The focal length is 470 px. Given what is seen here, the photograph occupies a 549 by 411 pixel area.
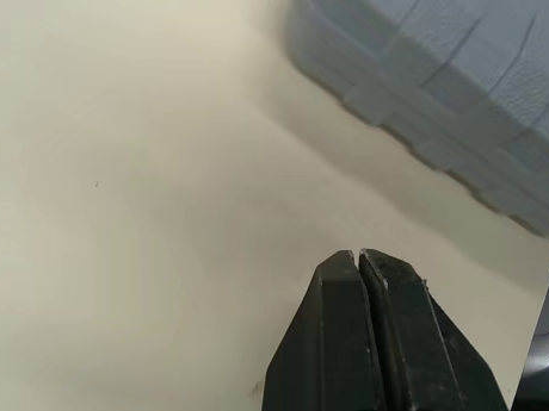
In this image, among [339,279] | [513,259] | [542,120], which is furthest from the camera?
[513,259]

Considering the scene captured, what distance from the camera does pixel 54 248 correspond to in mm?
106

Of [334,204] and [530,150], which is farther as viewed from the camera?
[334,204]

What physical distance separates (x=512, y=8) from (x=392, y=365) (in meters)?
0.081

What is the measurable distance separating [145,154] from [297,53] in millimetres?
46

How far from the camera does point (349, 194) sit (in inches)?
4.94

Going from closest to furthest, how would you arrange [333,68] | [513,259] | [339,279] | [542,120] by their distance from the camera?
[339,279]
[542,120]
[333,68]
[513,259]

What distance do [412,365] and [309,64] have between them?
85mm

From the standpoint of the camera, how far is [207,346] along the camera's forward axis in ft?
0.356

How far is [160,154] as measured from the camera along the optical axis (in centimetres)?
11.5

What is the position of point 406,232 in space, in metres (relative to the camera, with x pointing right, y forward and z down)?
(0.037, 0.128, 0.008)

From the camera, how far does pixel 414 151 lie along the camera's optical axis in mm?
133

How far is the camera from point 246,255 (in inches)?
4.55

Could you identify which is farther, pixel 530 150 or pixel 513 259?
pixel 513 259

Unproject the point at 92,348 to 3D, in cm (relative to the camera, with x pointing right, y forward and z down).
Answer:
(-3.9, 10.3, 3.1)

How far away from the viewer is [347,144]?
12.8 cm

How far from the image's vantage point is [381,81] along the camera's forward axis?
0.363 feet

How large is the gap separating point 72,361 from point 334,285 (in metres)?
0.063

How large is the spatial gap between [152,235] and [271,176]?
0.107 ft

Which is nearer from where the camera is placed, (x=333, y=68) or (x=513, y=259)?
(x=333, y=68)

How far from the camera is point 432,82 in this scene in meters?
0.101

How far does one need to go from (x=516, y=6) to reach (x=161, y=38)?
0.083 metres

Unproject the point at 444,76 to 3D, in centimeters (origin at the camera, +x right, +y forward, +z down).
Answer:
(3.6, 9.7, -2.8)
